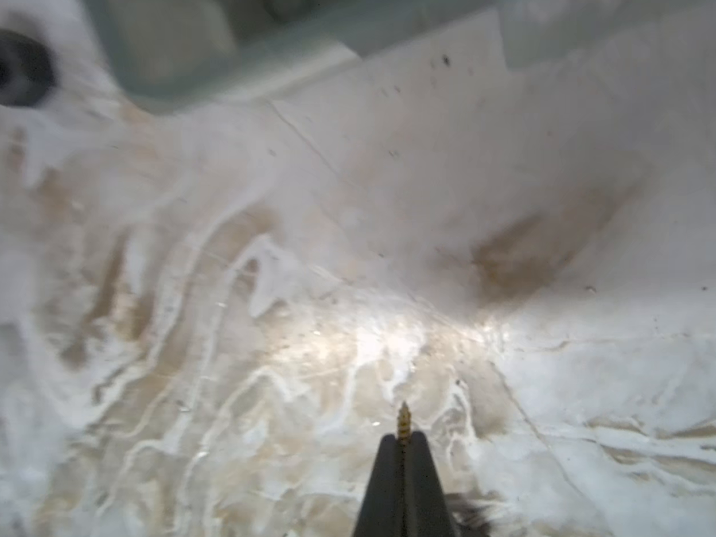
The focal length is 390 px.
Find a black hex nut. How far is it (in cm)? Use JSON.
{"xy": [8, 61], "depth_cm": 12.3}
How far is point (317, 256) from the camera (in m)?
0.136
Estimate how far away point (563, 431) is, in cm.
14.1
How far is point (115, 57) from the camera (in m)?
0.080
